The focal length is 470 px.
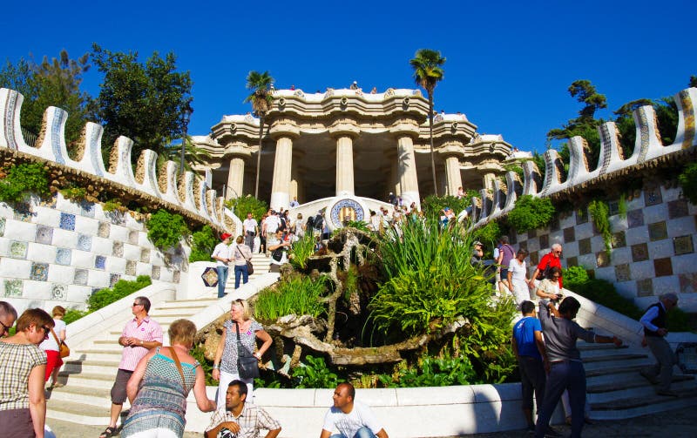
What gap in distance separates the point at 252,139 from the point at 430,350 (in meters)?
32.5

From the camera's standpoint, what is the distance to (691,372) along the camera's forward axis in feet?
27.5

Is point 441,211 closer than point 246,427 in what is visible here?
No

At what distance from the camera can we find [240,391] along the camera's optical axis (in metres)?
3.79

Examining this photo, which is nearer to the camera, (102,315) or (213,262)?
(102,315)

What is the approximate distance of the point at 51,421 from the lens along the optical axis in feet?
21.1

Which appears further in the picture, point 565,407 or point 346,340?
point 346,340

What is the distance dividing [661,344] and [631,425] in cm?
190

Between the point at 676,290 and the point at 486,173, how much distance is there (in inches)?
1212

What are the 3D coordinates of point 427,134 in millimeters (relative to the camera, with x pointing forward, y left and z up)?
(37906, -6389, 6848)

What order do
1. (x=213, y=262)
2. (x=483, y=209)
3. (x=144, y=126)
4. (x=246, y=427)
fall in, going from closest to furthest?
1. (x=246, y=427)
2. (x=213, y=262)
3. (x=483, y=209)
4. (x=144, y=126)

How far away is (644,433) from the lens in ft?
18.1

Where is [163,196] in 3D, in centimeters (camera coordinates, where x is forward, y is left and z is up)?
(1441, 570, 70)

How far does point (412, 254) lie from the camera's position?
8242 millimetres

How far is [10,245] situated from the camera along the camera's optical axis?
1020cm

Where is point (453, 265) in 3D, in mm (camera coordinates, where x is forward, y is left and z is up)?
(8109, -1820, -800)

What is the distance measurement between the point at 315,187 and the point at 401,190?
15.0 meters

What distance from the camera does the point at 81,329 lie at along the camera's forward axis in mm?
9453

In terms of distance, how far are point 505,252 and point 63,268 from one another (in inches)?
417

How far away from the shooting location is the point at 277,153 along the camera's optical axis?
34.4 metres

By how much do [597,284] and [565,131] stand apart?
2410 centimetres

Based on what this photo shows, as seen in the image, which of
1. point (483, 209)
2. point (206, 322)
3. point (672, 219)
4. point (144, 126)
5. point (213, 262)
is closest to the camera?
point (206, 322)

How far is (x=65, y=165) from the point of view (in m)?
11.4
